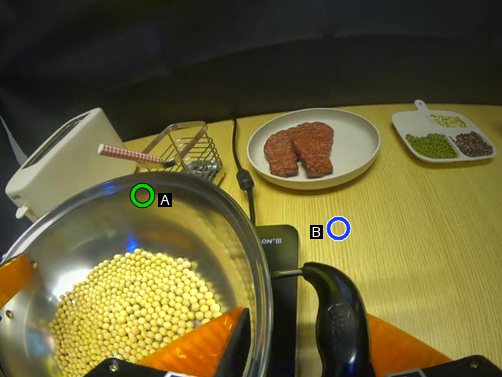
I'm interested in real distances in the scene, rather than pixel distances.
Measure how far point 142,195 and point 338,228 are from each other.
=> Around 8.4 inches, point to point.
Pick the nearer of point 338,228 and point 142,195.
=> Point 142,195 is nearer the lens.
